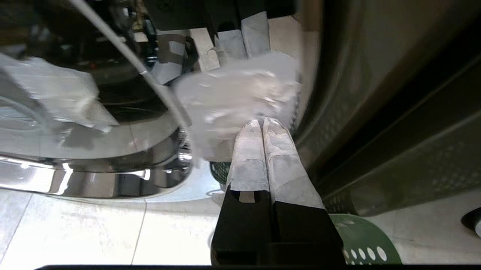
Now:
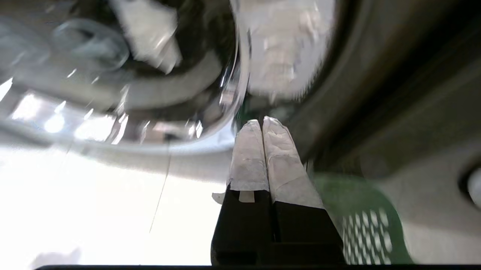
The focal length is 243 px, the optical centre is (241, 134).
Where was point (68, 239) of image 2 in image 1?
out of view
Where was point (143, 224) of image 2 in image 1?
out of view
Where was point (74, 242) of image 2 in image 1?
out of view
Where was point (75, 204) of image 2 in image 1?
[43, 254]
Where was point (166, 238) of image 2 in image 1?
out of view
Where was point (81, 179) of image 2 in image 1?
[51, 224]
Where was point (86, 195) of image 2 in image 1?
[56, 243]
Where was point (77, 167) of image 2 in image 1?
[46, 211]
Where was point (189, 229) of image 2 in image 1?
out of view
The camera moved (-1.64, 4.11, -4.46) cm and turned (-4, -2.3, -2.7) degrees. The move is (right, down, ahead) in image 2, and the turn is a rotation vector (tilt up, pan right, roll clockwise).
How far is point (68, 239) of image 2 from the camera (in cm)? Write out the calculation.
Match in image 1: out of view, so can't triangulate
Estimated depth ≈ 70.2 cm
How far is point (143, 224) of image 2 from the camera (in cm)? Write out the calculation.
Match in image 1: out of view, so can't triangulate
Estimated depth ≈ 71.5 cm
